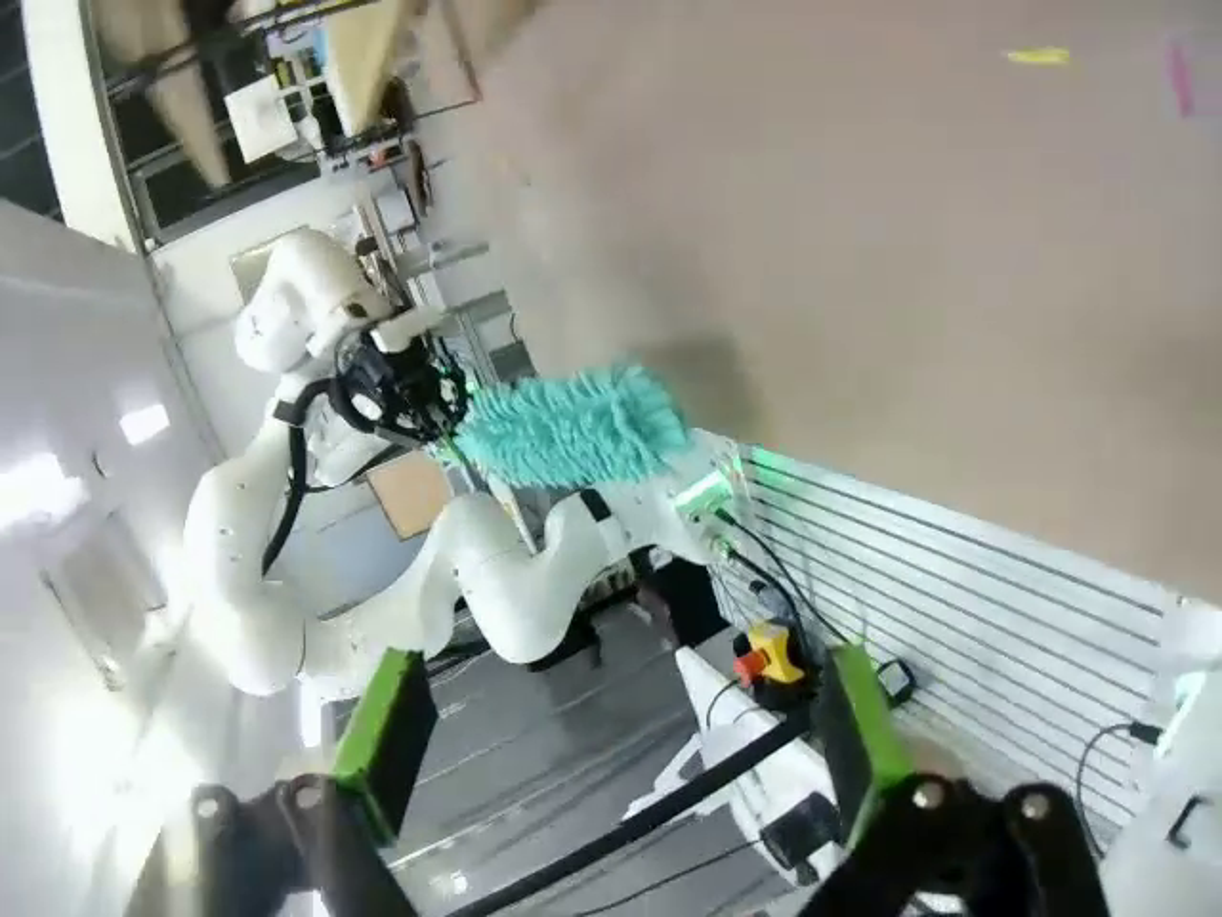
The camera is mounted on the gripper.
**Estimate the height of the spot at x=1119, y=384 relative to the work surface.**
0 millimeters

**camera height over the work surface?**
281 millimeters

